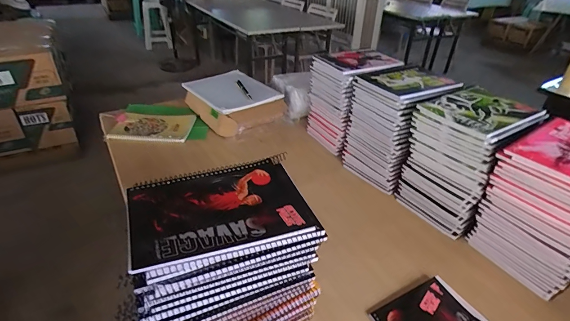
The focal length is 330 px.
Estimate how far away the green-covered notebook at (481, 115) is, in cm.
64.2
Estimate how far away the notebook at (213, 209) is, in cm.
40.4
